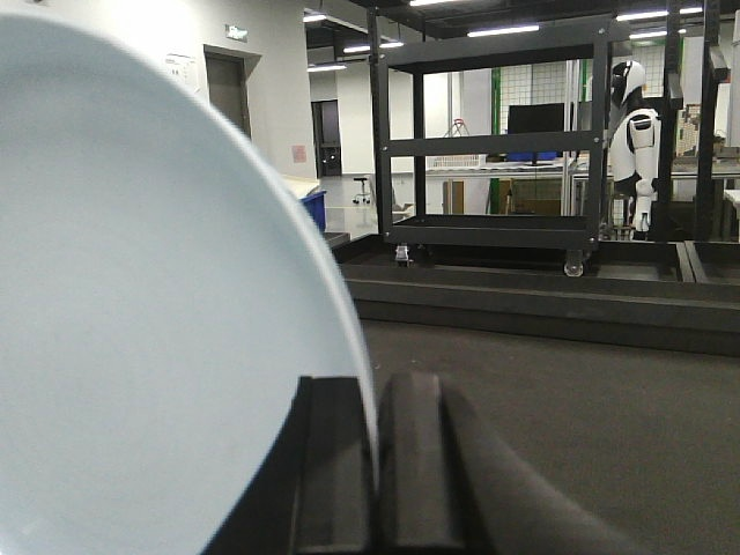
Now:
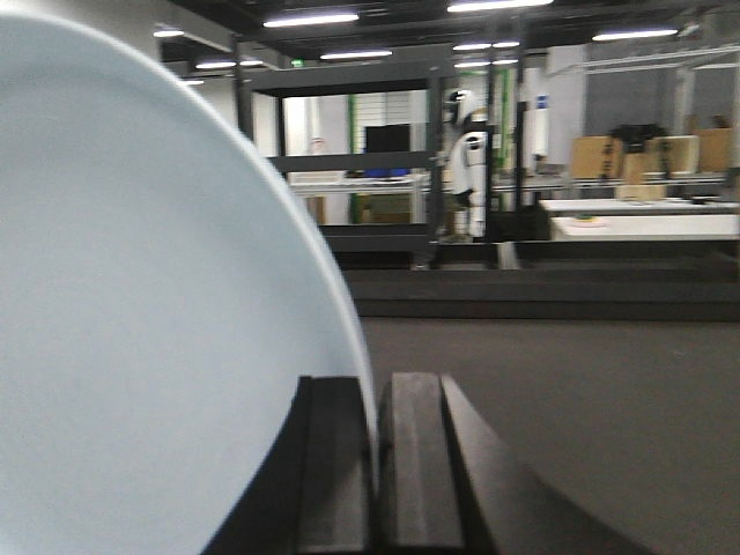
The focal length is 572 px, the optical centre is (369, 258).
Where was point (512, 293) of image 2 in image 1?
[703, 316]
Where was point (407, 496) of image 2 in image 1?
on the gripper
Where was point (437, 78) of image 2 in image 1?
[605, 42]
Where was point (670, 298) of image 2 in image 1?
out of view
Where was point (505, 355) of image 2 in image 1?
[696, 404]
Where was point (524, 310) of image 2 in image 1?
[719, 339]
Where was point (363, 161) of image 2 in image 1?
[507, 143]
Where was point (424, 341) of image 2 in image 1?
[583, 373]
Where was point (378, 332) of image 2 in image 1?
[525, 358]
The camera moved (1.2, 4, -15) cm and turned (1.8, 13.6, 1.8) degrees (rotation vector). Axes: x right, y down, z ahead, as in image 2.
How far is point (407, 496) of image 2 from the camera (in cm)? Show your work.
In image 1: it moves with the camera, so can't triangulate
Depth ≈ 7.8 cm
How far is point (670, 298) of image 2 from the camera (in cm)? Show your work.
In image 1: out of view, so can't triangulate
Depth ≈ 110.8 cm
